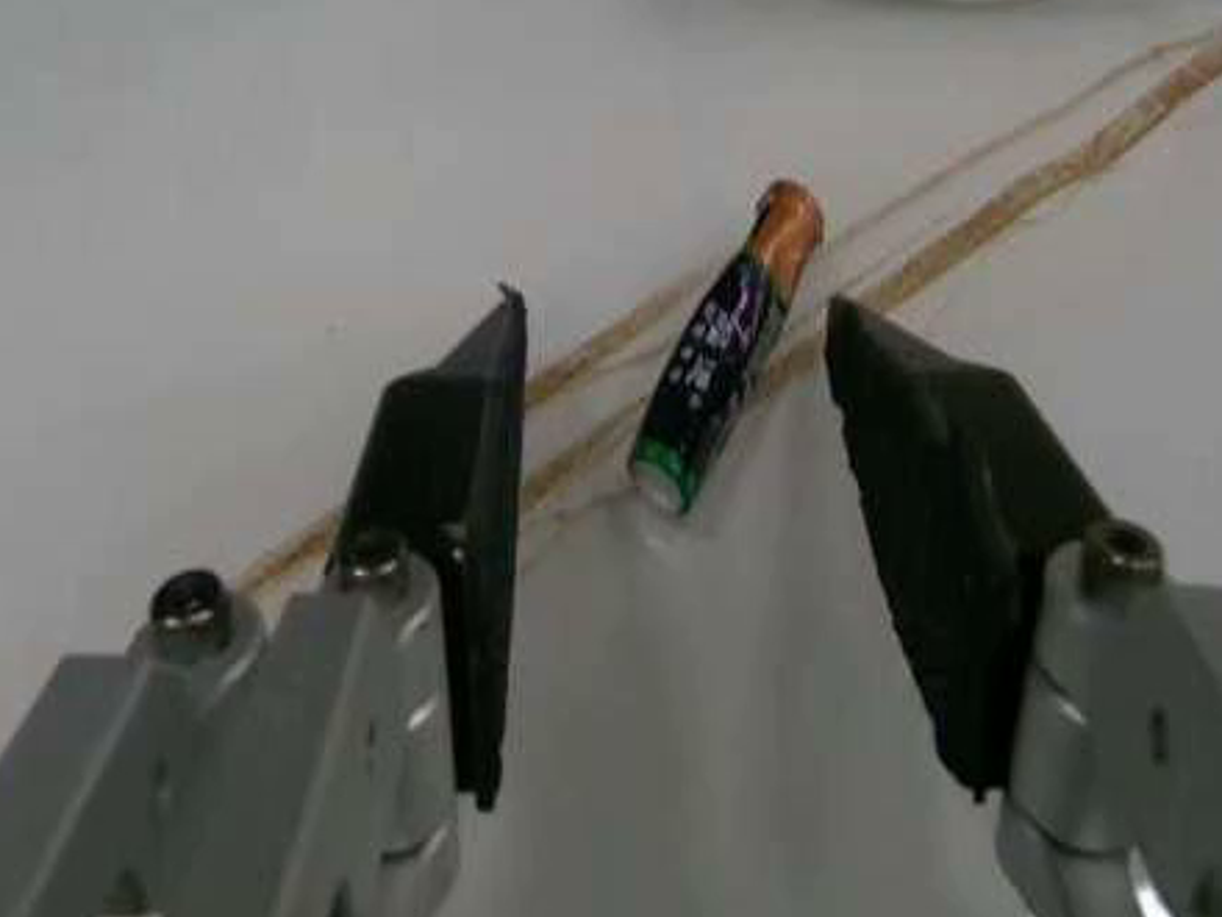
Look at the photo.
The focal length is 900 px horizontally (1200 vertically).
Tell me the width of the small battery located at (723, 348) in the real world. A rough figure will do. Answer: about 13 millimeters
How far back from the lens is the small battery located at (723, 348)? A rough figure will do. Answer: about 130 millimeters
